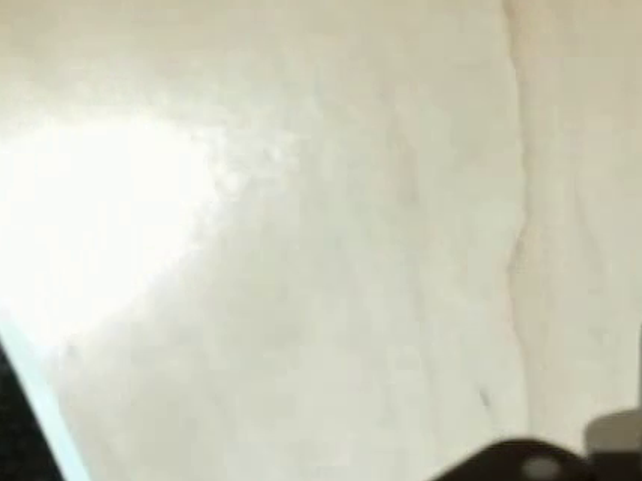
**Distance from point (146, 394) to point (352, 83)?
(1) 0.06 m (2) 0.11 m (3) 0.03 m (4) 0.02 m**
2

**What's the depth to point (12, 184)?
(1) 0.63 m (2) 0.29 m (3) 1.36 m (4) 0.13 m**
2

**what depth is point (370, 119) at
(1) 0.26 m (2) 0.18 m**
1

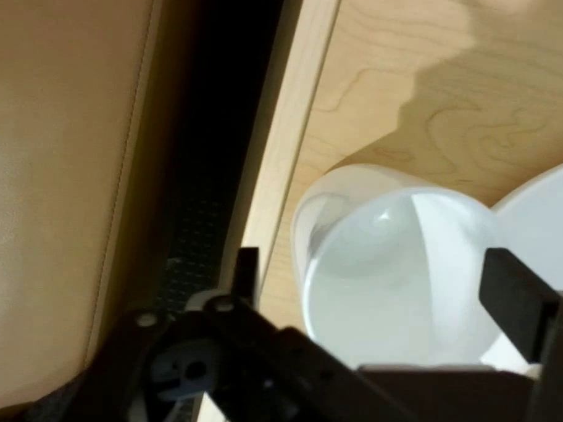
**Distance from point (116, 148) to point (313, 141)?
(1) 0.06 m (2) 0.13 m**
2

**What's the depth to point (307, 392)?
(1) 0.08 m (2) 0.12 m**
1

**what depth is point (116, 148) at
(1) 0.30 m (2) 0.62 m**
1

